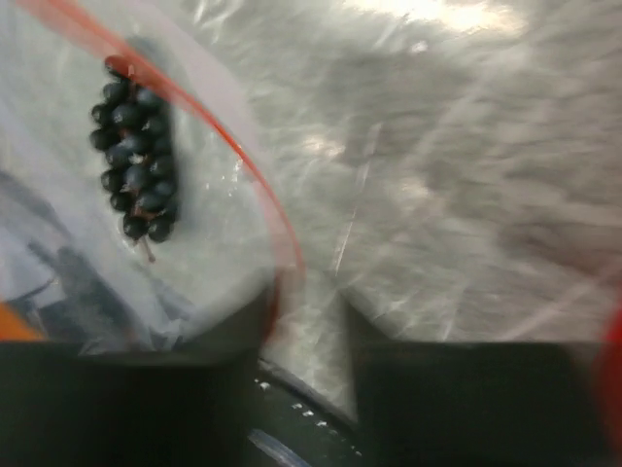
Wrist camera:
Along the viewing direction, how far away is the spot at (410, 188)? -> 21.4 centimetres
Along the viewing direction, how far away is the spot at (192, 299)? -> 35.5 centimetres
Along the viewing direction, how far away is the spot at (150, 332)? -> 40.6 centimetres
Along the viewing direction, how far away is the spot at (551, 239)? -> 18.5 centimetres
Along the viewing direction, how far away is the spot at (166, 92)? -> 29.1 centimetres
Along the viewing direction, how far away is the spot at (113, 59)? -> 30.3 centimetres
